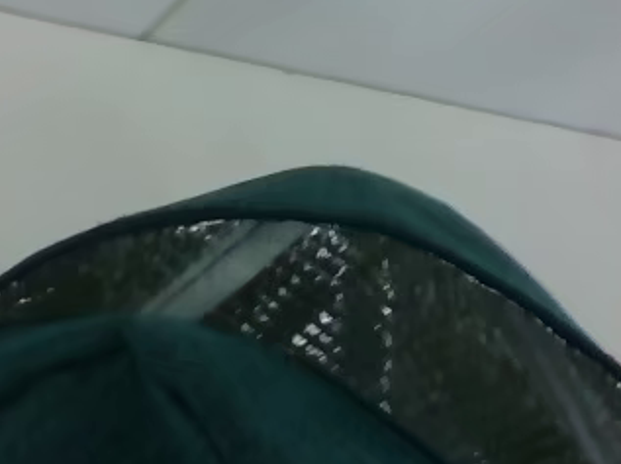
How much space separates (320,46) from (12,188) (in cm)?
20.6

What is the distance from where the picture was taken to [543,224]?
0.71 metres

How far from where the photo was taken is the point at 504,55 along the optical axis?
2.176 feet

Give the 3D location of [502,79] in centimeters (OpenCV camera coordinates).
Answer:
(10.7, -8.6, 69.0)

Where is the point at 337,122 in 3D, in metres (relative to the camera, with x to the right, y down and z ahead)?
(0.014, -0.055, 0.608)

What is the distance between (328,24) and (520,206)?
191 millimetres

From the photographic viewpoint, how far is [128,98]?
0.50 meters

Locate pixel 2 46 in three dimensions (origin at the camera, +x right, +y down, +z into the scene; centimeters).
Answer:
(-12.0, -7.3, 46.2)

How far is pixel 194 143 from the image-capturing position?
0.52 m

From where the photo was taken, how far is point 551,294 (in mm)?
666

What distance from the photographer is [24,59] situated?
46.7 centimetres

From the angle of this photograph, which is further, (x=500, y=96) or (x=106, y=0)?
(x=500, y=96)

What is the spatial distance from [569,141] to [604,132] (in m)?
0.04

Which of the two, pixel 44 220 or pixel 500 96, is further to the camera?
pixel 500 96

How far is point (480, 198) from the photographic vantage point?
2.203 feet

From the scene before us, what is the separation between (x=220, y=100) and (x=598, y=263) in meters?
0.29

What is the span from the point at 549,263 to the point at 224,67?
9.30 inches

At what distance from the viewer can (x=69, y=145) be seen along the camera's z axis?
0.46 m

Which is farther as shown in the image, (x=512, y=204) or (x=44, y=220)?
(x=512, y=204)

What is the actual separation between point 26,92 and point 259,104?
0.14 m

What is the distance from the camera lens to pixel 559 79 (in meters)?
0.71
